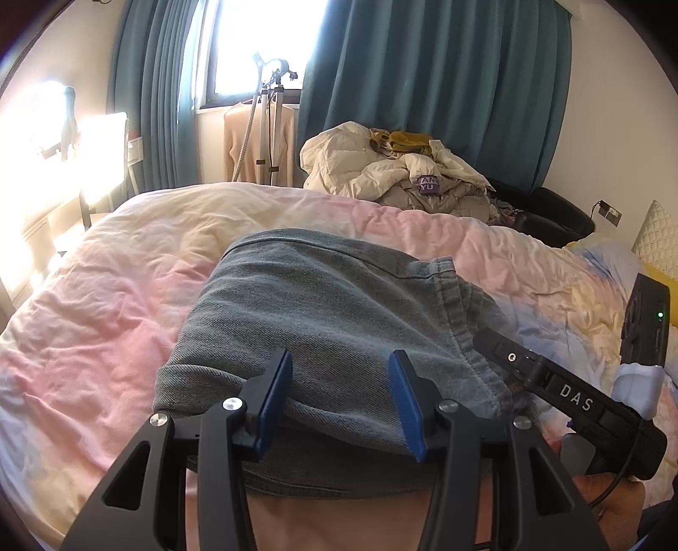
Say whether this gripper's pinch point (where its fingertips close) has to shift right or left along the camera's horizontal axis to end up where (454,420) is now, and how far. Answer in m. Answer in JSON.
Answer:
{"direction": "right", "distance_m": 0.035}

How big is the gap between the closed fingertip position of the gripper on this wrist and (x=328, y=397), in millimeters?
23

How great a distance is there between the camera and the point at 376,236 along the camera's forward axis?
0.454m

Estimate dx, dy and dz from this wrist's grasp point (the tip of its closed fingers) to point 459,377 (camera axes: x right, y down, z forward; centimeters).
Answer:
(9.1, 3.1, 4.1)

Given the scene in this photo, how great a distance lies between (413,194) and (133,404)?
1058 millimetres

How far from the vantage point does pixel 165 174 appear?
123.7cm

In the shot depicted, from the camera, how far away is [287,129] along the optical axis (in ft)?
4.019

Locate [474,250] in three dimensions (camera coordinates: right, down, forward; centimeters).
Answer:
(28.0, -8.2, 48.0)

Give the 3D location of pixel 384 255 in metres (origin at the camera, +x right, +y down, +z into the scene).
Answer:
(0.043, -0.033, 0.242)

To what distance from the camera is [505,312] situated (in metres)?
0.356

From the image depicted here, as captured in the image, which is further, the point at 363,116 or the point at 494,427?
the point at 363,116

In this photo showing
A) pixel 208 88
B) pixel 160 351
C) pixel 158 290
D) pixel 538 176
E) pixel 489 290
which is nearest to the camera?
pixel 160 351

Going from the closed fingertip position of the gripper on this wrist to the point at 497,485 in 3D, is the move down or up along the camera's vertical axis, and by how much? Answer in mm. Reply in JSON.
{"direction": "down", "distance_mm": 25}

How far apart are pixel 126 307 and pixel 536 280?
0.733 meters

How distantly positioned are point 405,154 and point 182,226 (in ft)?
3.115

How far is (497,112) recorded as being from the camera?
1105mm

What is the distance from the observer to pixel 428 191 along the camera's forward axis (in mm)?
944

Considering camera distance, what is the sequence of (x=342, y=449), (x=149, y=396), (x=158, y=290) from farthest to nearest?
(x=158, y=290) > (x=149, y=396) > (x=342, y=449)

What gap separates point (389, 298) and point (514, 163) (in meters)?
1.848

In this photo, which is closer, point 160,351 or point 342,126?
point 160,351

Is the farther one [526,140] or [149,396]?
[526,140]

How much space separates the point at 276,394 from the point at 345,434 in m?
0.047

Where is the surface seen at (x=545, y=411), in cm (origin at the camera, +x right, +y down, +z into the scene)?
(26.5, 15.5, 22.6)

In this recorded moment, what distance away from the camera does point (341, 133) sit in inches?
40.41

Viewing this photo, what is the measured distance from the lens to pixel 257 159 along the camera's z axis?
1.256 metres

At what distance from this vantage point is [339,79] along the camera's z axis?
3.366 feet

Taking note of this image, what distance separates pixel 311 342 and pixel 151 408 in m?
0.157
